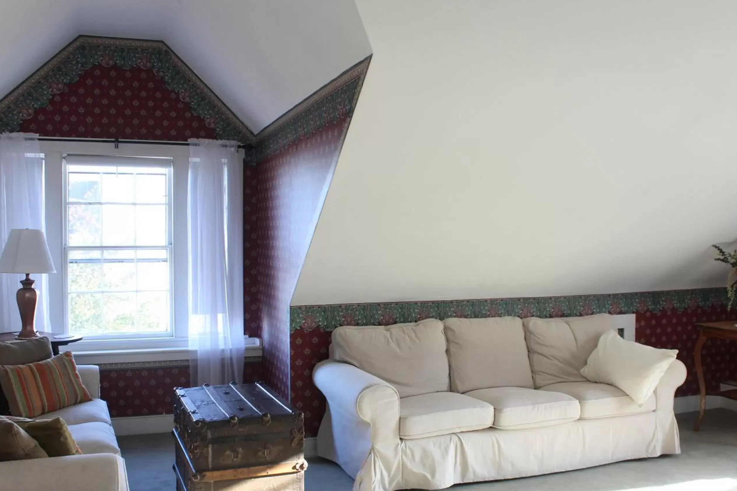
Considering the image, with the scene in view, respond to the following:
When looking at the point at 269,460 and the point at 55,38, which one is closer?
the point at 269,460

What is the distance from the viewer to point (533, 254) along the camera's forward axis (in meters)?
5.21

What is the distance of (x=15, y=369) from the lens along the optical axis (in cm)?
423

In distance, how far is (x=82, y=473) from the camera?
2.72 m

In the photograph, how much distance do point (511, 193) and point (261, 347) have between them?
2476 mm

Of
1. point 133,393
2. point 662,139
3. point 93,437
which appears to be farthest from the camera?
point 133,393

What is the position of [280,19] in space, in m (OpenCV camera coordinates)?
(-0.47, -1.20, 3.84)

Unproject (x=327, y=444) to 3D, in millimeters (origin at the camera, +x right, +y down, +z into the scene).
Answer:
(-273, 1324, 4789)

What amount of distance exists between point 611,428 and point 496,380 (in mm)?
810

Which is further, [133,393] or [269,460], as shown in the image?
[133,393]

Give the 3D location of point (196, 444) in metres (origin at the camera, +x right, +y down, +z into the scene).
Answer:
(-0.85, 0.99, 3.57)

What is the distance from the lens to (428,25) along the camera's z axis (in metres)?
3.41

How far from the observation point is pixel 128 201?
585 centimetres

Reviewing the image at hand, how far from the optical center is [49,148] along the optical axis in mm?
5529

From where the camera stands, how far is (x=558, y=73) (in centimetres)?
385

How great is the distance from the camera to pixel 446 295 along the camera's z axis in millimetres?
5354

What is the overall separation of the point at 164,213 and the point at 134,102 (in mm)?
909

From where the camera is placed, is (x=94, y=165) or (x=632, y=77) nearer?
(x=632, y=77)

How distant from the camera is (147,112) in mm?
5751

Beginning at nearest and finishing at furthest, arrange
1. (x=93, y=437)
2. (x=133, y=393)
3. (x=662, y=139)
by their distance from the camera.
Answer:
(x=93, y=437) < (x=662, y=139) < (x=133, y=393)

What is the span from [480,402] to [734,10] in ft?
8.57

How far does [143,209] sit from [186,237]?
411mm

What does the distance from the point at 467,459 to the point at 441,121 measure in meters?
2.02
